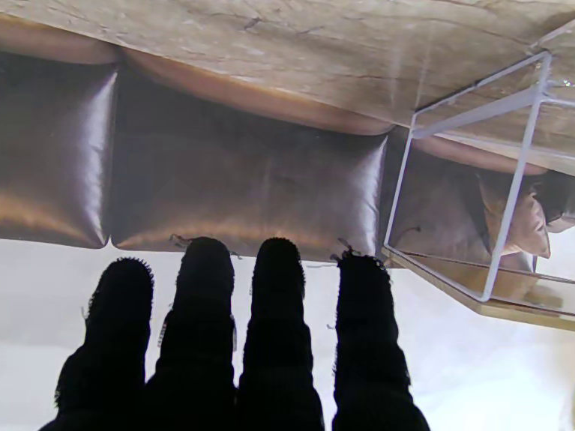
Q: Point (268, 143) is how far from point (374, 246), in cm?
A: 24 centimeters
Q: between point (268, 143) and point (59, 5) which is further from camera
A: Point (268, 143)
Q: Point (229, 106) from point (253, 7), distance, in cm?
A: 22 centimeters
